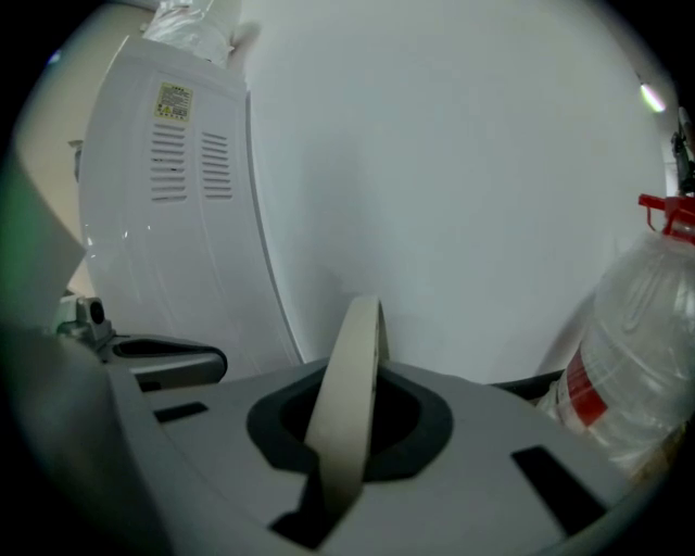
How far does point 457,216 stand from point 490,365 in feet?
1.00

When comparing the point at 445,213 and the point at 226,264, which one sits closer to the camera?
the point at 445,213

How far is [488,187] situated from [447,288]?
0.16 metres

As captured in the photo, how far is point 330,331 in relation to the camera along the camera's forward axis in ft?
1.07

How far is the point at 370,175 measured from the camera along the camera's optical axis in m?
0.21

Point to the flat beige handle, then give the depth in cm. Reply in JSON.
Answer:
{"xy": [350, 392], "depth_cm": 6.1}

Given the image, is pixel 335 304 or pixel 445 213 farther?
pixel 335 304

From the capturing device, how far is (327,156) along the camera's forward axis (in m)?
0.22

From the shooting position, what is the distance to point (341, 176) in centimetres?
22.5

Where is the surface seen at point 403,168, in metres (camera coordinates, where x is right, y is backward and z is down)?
(0.073, -0.199, -0.150)

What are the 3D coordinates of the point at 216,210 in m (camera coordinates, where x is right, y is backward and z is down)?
(-0.212, -0.206, -0.105)

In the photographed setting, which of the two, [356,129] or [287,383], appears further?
[356,129]

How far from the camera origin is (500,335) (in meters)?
0.23

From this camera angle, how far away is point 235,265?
24.1 centimetres

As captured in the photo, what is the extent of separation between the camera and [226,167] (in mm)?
210

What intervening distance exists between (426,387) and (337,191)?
25.6cm

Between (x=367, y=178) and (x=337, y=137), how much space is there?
0.281 ft

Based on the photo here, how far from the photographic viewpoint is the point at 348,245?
0.847 ft
